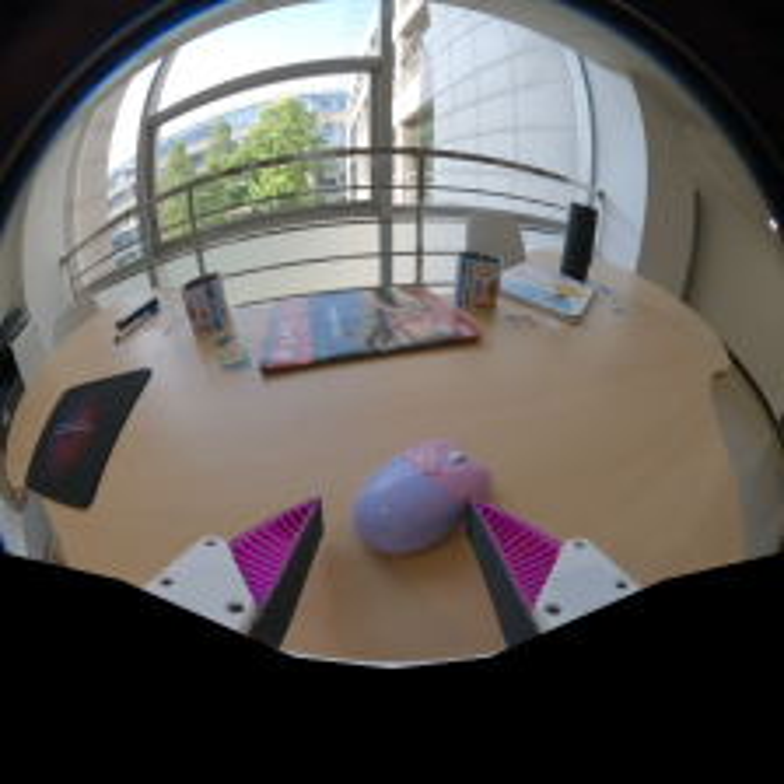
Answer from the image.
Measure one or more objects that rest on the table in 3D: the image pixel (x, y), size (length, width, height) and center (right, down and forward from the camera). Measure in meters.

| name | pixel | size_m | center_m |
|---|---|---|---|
| purple computer mouse | [418, 495] | [0.086, 0.055, 0.041] | [0.019, 0.073, 0.190] |

